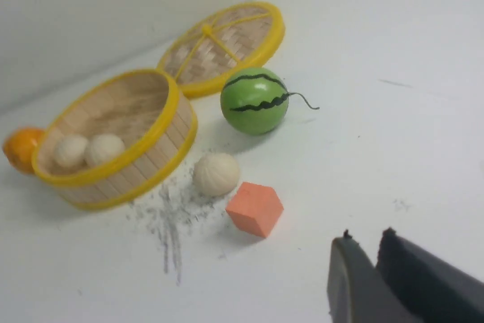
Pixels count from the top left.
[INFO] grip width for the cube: 4.6 cm
